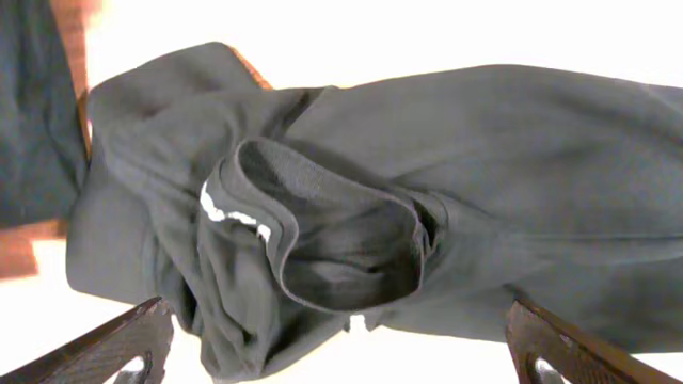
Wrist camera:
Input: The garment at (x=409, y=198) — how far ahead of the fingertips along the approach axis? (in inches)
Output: 4.9
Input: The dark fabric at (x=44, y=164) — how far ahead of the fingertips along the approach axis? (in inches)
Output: 4.5
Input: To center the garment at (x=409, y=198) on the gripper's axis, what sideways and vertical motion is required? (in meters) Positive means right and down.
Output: (0.043, 0.028)
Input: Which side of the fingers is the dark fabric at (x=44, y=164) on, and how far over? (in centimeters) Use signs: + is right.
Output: -17.3
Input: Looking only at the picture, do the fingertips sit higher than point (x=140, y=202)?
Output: no
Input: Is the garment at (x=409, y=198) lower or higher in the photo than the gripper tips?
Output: higher
